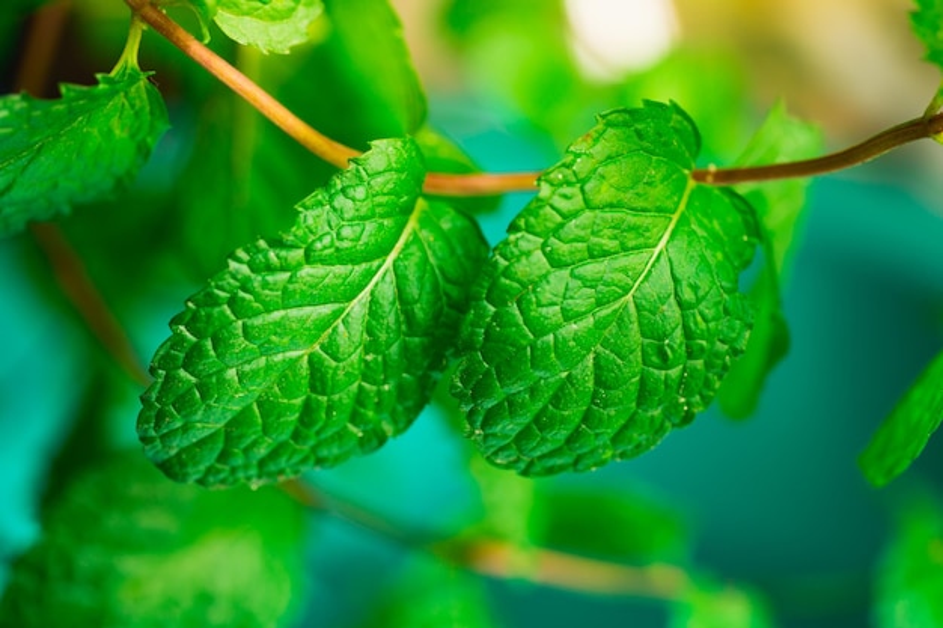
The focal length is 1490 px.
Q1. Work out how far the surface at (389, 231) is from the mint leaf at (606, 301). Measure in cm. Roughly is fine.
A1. Approx. 3 centimetres

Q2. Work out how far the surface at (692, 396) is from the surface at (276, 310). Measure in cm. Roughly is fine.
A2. Approx. 5 centimetres

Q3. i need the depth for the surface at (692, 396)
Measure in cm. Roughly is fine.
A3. Approx. 17 centimetres

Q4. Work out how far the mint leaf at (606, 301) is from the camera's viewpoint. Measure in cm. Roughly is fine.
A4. Approx. 17 centimetres

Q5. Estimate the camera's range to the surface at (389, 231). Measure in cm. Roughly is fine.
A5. Approx. 17 centimetres

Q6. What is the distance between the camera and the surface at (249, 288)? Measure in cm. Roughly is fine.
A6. Approx. 16 centimetres

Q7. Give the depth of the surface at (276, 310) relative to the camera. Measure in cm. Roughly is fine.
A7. Approx. 17 centimetres

